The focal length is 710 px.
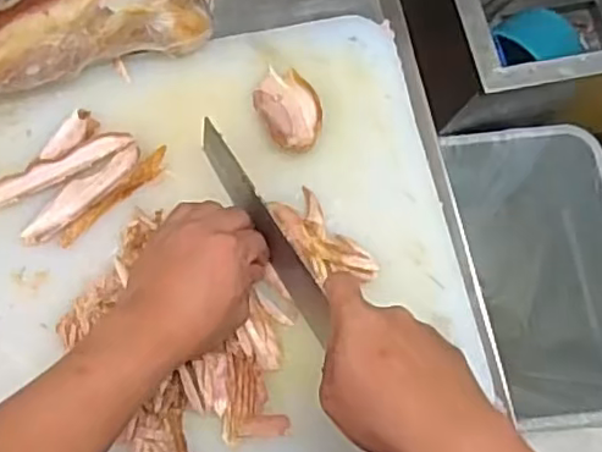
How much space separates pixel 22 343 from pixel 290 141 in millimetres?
256

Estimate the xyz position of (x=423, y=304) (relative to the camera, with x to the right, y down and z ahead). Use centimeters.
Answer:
(8.8, 5.8, 55.8)

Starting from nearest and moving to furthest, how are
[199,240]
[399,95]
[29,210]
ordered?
1. [199,240]
2. [29,210]
3. [399,95]

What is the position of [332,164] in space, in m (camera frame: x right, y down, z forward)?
(0.023, -0.049, 0.572)

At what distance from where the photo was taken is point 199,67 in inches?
22.77

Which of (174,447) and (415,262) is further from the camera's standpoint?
(415,262)

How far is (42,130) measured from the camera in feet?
1.805

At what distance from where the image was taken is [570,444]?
1.388m

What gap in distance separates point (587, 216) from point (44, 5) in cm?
80.0

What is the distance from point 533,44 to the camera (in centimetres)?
110.1

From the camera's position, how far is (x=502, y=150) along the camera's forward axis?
101.5 cm

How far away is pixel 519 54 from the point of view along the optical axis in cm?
105.1

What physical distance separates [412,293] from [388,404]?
169 mm

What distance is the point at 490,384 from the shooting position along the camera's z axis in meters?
0.548

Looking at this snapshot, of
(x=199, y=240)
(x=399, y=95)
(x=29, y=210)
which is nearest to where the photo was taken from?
(x=199, y=240)

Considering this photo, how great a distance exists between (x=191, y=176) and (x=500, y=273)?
0.828 m

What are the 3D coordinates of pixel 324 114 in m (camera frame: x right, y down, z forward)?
(0.017, -0.091, 0.578)

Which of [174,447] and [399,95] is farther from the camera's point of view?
[399,95]

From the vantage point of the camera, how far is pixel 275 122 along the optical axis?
56.6 cm

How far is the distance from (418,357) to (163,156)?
0.261 metres

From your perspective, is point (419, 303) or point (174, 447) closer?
point (174, 447)

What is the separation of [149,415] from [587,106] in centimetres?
97.3

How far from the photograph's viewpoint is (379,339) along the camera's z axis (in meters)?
0.427
